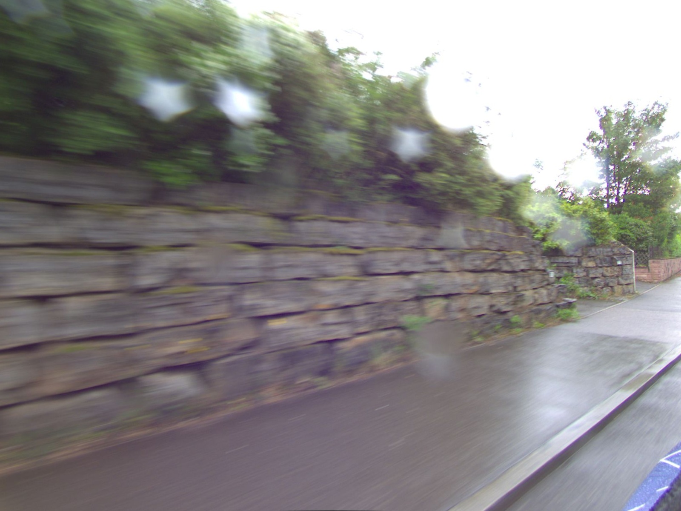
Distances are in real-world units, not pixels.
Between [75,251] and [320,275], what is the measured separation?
253cm

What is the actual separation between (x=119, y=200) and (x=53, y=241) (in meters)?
0.64

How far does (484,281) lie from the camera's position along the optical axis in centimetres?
774

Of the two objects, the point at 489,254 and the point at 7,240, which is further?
the point at 489,254

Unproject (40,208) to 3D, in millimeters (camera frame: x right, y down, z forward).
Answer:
(-2291, -349, 3193)

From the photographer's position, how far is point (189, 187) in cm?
415

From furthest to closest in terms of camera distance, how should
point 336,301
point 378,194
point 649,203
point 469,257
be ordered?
1. point 649,203
2. point 469,257
3. point 378,194
4. point 336,301

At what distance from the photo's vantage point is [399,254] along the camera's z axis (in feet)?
19.7

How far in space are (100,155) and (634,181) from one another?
32270 mm

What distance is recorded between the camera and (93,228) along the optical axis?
3448 millimetres

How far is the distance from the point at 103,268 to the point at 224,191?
4.74ft

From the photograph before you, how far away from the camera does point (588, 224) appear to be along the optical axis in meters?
15.1

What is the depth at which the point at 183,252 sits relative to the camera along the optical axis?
388cm

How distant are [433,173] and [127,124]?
422cm

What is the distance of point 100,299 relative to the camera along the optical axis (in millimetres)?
3409

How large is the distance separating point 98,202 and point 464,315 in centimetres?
561

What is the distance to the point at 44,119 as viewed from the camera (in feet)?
10.8

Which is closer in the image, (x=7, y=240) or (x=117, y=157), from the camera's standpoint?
(x=7, y=240)

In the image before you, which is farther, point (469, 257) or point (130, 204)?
point (469, 257)

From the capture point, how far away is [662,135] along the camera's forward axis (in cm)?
2747

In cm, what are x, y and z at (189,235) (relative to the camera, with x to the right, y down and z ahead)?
(-143, -18, 397)

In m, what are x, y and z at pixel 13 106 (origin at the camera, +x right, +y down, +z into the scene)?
(-2.30, -1.01, 2.93)

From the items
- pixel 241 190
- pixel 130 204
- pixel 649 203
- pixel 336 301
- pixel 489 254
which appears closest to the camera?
pixel 130 204
